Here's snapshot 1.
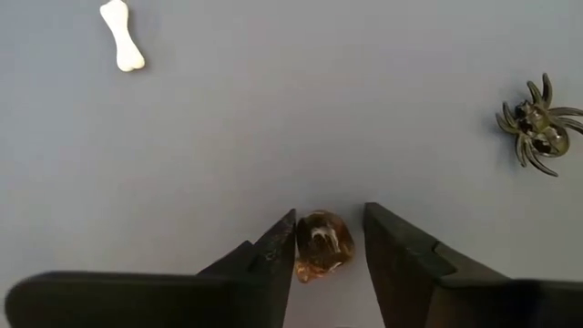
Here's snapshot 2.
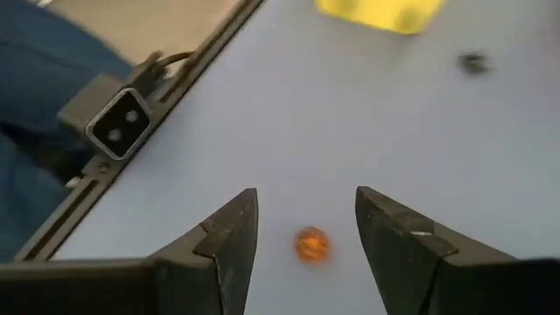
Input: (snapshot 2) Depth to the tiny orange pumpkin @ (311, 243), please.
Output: Around 20.0 centimeters.
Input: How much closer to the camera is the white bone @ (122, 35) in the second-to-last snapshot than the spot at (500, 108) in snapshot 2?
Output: 15.3 centimeters.
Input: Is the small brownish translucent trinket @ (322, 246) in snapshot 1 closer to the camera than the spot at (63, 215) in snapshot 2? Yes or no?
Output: Yes.
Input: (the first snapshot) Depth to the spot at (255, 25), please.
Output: Around 10.9 centimeters.
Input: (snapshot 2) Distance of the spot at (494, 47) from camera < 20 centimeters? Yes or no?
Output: No.
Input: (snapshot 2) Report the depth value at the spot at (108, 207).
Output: Around 21.2 centimeters.
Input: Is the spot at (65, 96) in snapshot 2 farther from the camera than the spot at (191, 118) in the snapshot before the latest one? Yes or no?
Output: Yes.
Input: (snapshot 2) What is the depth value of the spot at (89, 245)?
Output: Around 20.0 centimeters.
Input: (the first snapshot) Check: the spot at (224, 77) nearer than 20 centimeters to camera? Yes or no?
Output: Yes.
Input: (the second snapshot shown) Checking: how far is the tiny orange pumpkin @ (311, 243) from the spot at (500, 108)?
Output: Around 21.6 centimeters.
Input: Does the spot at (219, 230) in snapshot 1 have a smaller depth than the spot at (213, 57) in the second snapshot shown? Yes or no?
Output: Yes.
